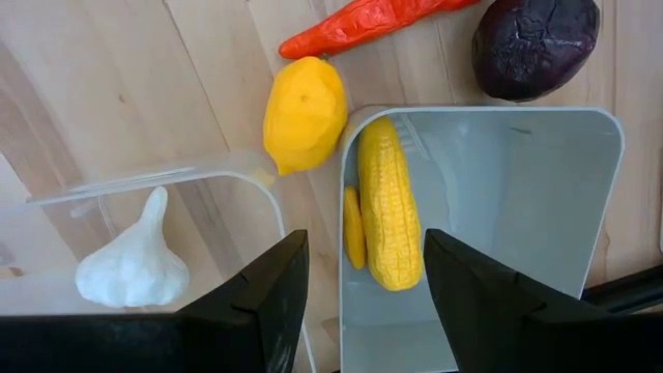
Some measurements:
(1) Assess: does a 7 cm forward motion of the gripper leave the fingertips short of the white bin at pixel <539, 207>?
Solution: yes
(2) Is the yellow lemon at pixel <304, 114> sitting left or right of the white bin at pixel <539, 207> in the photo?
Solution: left
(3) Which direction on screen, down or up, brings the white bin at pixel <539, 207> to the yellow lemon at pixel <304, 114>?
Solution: up
